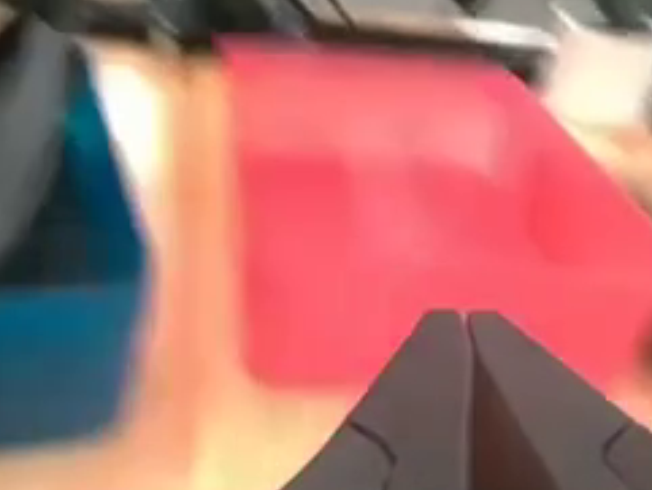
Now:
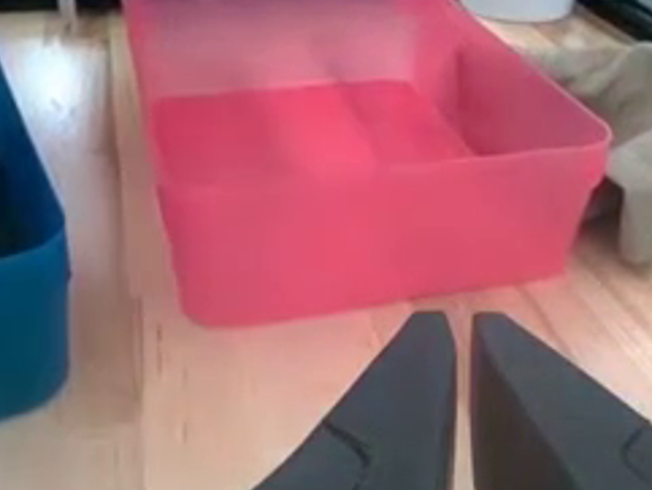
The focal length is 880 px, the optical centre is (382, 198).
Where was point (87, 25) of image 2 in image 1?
[179, 66]
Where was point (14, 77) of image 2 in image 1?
[105, 107]
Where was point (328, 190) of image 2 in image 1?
[403, 273]
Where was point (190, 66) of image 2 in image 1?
[276, 124]
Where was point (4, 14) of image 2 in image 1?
[95, 39]
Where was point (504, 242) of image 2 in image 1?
[562, 349]
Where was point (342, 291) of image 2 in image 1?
hidden
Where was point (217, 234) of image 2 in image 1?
[291, 298]
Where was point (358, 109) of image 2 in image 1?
[430, 191]
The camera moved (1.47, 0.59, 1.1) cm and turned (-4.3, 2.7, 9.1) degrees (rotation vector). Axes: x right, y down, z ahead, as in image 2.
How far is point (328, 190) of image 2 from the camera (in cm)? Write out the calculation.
In image 1: (403, 273)
Lens distortion: small
Without the rotation = (403, 273) rotated by (4.3, -2.7, -9.1) degrees = (368, 206)
Shift in x = 368 - 328 = 40 px
Pixels from centre = 368 - 382 = -14 px
Depth = (focal length * move right - pixels from centre * move ahead) / shift = (880 * 1.47 - (-14) * 1.1) / 40 = (1293.6 - (-15.4)) / 40 = 1309 / 40 = 32.7 cm
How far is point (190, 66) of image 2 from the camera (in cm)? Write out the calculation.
In image 1: (276, 124)
Lens distortion: small
Without the rotation = (276, 124) rotated by (4.3, -2.7, -9.1) degrees = (217, 78)
Shift in x = 217 - 190 = 27 px
Pixels from centre = 217 - 382 = -165 px
Depth = (focal length * move right - pixels from centre * move ahead) / shift = (880 * 1.47 - (-165) * 1.1) / 27 = (1293.6 - (-181.5)) / 27 = 1475.1 / 27 = 54.6 cm
